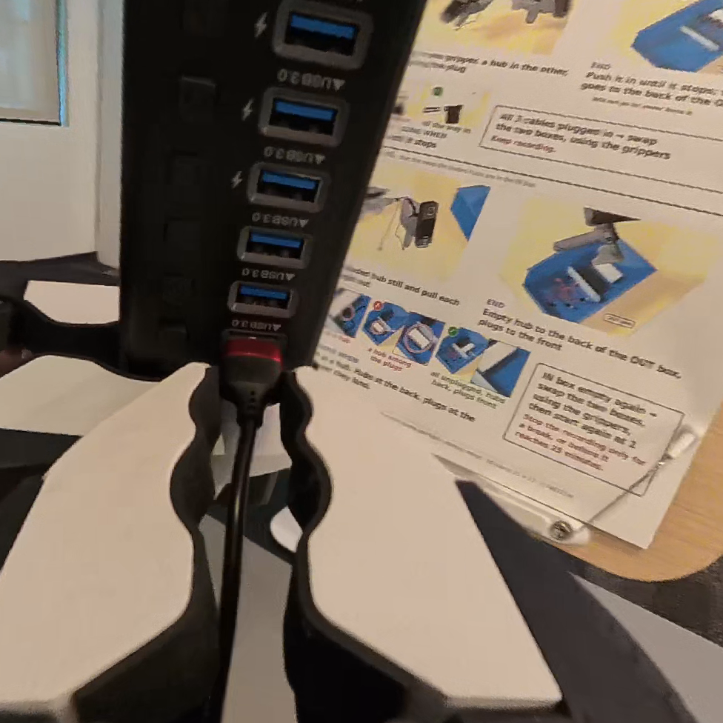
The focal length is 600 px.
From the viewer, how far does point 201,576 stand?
0.240 ft

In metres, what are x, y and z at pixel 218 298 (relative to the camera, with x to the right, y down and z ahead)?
(-0.034, -0.014, 0.136)

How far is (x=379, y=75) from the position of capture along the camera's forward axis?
11.5 cm

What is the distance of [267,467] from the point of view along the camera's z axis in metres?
0.150

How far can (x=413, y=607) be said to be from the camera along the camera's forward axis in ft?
0.243

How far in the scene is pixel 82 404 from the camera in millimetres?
130

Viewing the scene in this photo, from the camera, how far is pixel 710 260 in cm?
37.8

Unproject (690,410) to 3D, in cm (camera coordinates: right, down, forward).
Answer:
(18.0, 3.2, 37.5)

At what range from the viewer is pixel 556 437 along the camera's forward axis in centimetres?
39.2

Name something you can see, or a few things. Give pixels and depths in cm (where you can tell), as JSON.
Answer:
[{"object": "cable", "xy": [232, 531]}, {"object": "black multi-port USB hub", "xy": [286, 47], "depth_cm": 10.9}, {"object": "red collar", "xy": [252, 350], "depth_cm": 14.1}]

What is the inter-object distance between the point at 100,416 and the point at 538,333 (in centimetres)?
32.3

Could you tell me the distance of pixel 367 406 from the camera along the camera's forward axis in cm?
11.6
